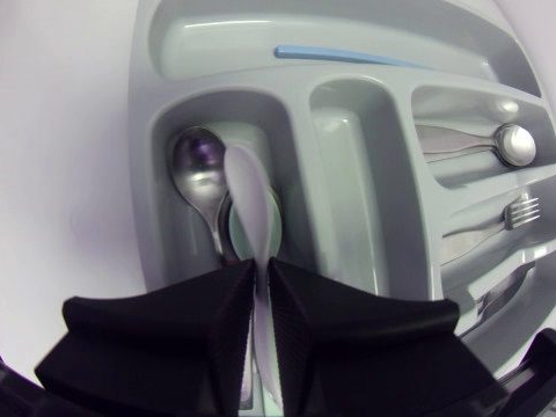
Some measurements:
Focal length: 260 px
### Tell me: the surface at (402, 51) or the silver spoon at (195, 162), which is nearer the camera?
silver spoon at (195, 162)

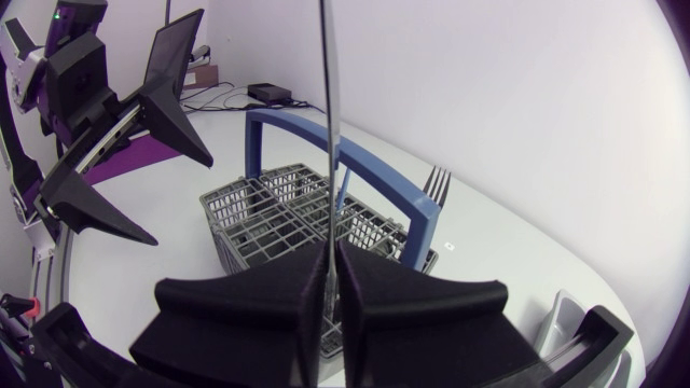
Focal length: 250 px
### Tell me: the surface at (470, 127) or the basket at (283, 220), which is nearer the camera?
basket at (283, 220)

